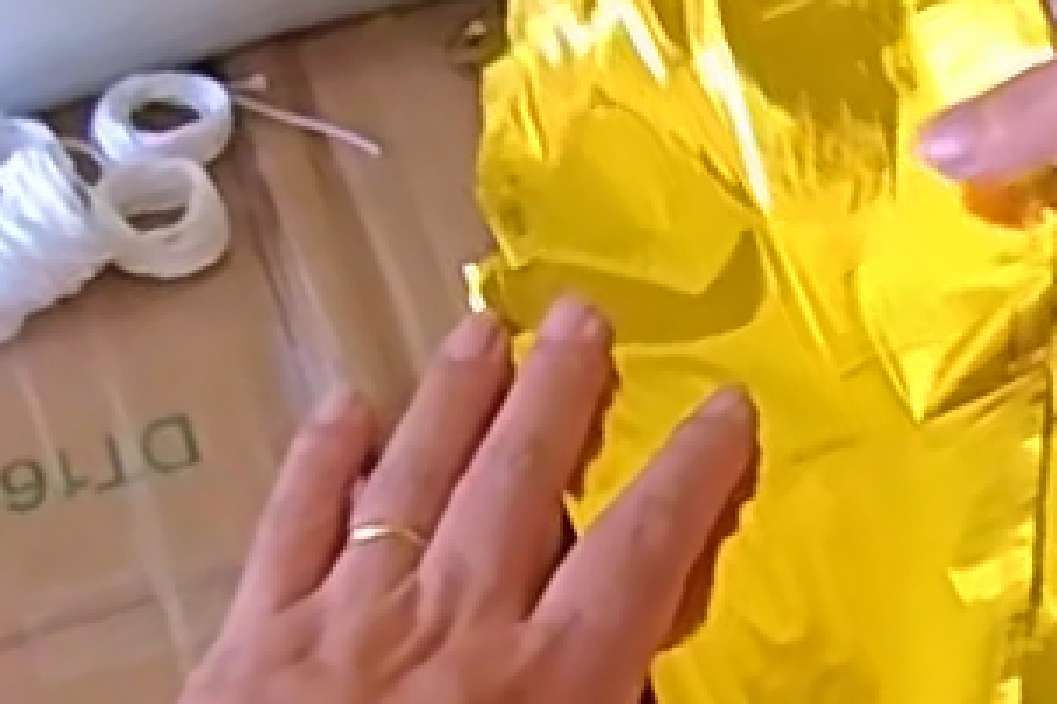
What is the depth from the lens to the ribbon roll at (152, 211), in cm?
42.3
